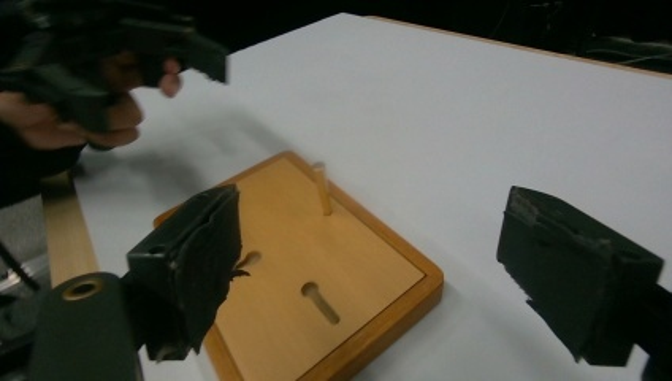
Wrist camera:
lens-to-spot at (42,186) distance (cm) = 35.8
the spot at (175,267) z distance from camera (cm) = 6.2
the spot at (305,281) vs the spot at (186,154) farther = spot at (186,154)
straight-line distance the spot at (186,154) to the spot at (596,205) (cm) = 35.4
the spot at (89,159) z-depth (cm) = 37.0
